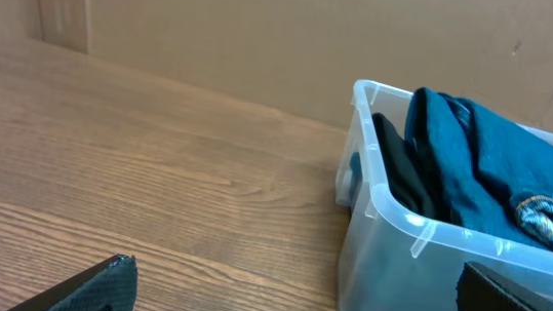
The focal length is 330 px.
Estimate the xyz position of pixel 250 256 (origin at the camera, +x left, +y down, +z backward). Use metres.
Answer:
(0.024, 0.095, -0.315)

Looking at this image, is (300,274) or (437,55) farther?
(437,55)

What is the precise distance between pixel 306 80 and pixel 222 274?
0.394 m

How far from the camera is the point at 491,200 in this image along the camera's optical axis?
237 mm

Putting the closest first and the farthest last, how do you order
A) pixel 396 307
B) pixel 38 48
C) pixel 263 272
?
1. pixel 396 307
2. pixel 263 272
3. pixel 38 48

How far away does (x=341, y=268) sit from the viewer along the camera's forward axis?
29.8cm

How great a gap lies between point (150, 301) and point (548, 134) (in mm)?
487

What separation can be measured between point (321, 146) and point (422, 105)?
0.211m

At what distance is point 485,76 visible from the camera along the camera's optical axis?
0.536 meters

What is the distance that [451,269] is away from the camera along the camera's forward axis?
0.655 ft

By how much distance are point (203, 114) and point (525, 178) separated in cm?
43.5

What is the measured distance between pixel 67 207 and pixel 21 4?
1.634ft

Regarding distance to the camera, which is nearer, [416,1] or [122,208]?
[122,208]

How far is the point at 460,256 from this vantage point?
0.623 feet

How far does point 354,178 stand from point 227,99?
32.1 cm

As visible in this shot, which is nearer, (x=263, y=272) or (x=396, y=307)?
(x=396, y=307)

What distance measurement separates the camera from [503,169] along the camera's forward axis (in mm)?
268

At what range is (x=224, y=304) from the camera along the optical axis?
268mm

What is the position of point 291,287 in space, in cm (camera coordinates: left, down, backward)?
(-1.4, 11.7, -29.4)

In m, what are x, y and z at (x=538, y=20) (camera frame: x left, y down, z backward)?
(-0.405, -0.210, -0.487)

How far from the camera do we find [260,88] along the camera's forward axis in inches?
24.13

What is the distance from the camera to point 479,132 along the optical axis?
30.0cm

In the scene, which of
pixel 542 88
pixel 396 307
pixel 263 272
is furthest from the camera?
pixel 542 88
